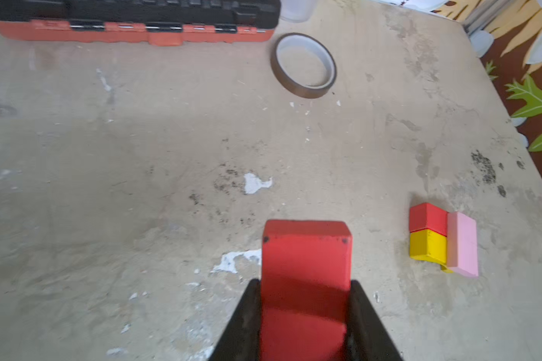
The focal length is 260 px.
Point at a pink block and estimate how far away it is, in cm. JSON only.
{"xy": [462, 262], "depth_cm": 27.6}
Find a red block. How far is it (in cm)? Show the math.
Pixel: (306, 249)
Endpoints: (261, 301), (347, 303)
Apparent size = sqrt((347 - 261)^2 + (303 - 301)^2) = 86 px
Real size ≈ 2.7 cm
Distance = focal length * real size / apparent size = 260 * 2.7 / 86 = 8.2 cm
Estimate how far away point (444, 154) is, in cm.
40.4
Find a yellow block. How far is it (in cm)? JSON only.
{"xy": [429, 244], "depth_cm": 28.9}
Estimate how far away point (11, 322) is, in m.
0.170
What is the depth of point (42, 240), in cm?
19.1
